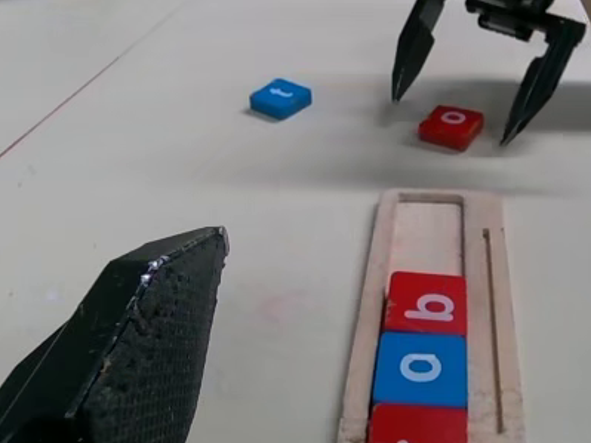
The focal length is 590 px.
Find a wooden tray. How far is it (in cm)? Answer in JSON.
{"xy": [430, 230], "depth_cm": 28.4}
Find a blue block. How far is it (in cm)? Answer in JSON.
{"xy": [421, 366], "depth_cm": 20.4}
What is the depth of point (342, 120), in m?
0.38
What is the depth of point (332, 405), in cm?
20.8
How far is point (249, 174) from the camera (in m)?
0.33
